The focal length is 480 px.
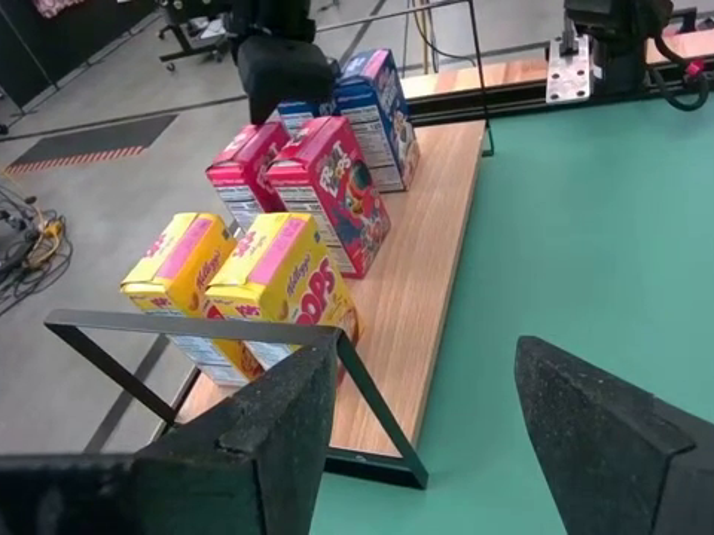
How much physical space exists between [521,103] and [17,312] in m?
2.518

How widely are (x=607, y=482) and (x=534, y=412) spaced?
25 mm

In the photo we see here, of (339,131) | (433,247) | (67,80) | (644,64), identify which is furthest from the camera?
(67,80)

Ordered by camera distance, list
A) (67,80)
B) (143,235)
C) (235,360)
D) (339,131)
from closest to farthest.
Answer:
(235,360), (339,131), (143,235), (67,80)

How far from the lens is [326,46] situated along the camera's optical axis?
353.5cm

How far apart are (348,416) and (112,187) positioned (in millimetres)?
3022

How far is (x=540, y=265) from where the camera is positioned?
1.407 feet

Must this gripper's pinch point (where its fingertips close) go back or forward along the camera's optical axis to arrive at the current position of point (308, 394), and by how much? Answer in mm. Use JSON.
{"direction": "back", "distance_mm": 28}

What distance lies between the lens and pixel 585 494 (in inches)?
2.92

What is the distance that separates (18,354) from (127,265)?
1.827ft

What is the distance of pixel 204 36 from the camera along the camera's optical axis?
13.162ft

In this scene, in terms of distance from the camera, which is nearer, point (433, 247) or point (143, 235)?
point (433, 247)

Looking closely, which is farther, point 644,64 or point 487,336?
point 644,64

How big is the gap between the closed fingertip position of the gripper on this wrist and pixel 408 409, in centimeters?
23.2

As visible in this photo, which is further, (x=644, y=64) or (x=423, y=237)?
(x=644, y=64)

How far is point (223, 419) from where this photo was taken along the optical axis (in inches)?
2.68

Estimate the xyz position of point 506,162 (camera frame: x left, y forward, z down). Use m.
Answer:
(-0.172, 0.546, -0.121)

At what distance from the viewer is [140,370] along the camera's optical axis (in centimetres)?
177.1

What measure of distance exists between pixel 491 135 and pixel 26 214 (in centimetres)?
310.5

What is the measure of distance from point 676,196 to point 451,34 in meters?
2.883

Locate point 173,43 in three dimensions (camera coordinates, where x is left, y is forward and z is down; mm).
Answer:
(1787, 4801, -2186)

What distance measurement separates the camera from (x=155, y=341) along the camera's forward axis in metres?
1.855

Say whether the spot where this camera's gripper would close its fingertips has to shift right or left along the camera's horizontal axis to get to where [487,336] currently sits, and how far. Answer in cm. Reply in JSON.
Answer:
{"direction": "right", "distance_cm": 9.3}

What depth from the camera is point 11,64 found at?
4.527m

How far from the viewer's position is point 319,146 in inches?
14.52

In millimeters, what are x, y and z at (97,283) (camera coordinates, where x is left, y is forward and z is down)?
(1189, 2272, 72)

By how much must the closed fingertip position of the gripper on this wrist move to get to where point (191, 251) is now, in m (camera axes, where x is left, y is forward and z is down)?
(0.125, 0.215, -0.030)
